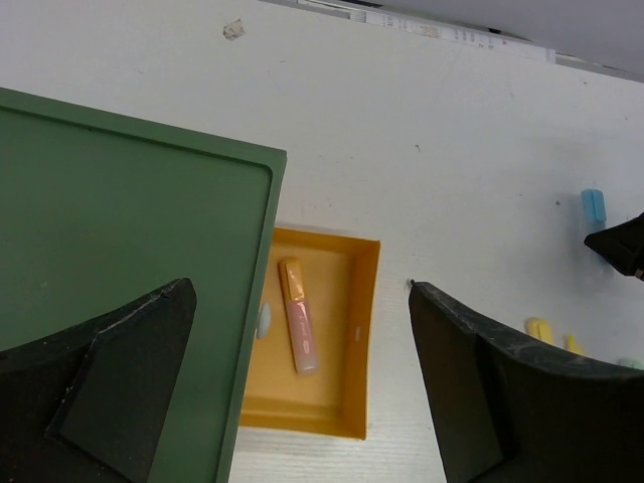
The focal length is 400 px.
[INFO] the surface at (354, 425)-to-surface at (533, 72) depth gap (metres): 0.195
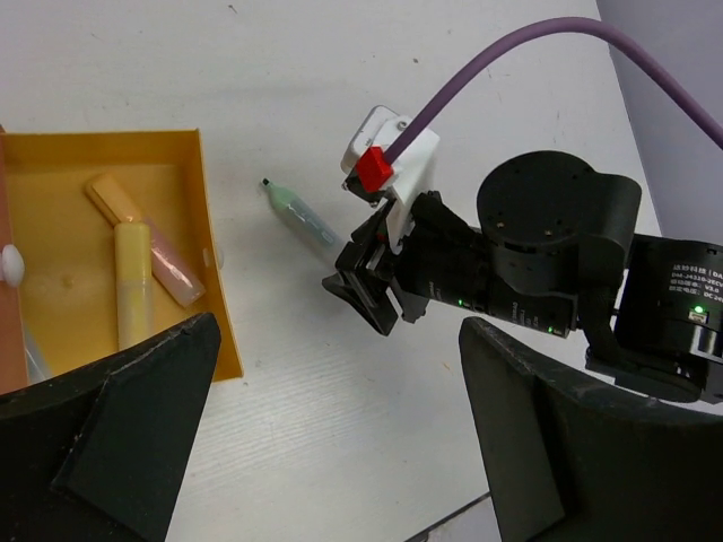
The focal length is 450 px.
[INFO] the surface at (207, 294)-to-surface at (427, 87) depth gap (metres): 0.149
